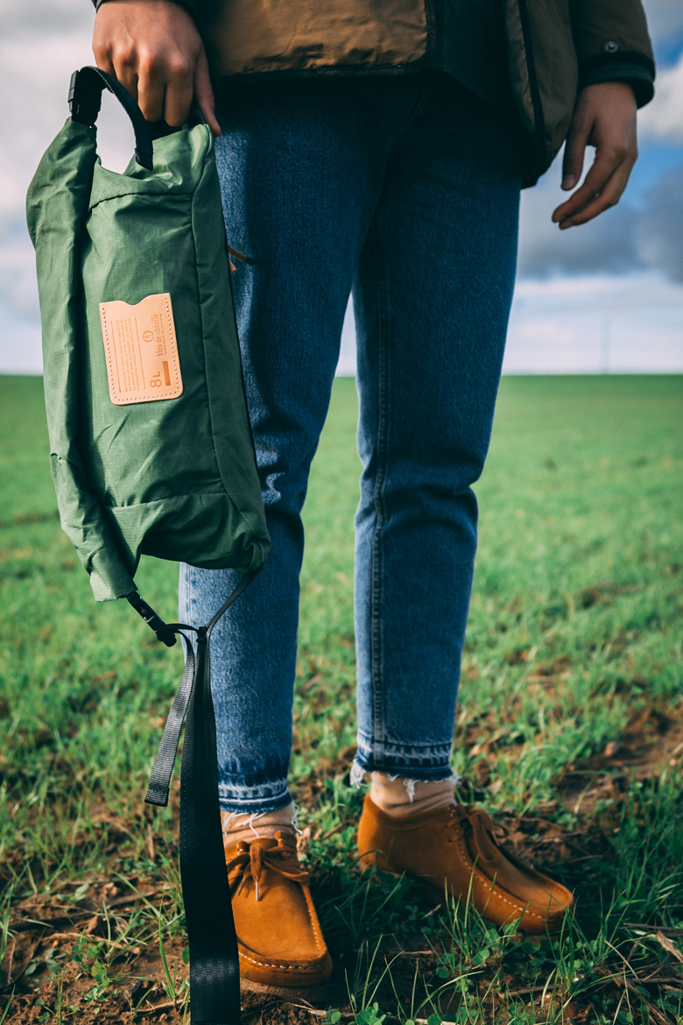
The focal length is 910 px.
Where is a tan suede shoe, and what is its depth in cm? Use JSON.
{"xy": [463, 864], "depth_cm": 99.4}
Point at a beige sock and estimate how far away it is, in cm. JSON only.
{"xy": [411, 795], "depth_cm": 103.6}
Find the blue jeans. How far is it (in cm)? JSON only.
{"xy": [416, 379], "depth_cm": 100.9}
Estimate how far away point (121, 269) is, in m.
0.784
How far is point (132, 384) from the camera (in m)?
0.787
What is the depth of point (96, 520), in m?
0.793
